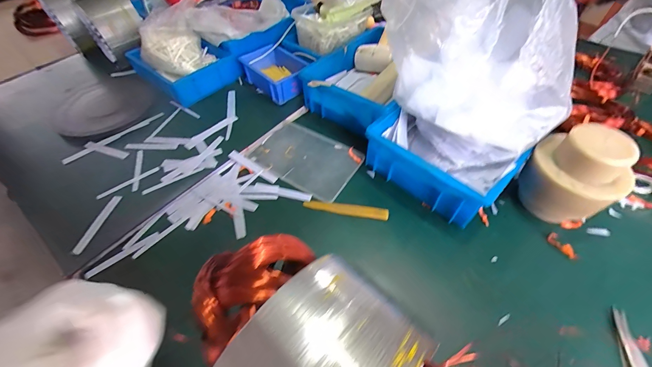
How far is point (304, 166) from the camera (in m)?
0.50
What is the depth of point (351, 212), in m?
0.43
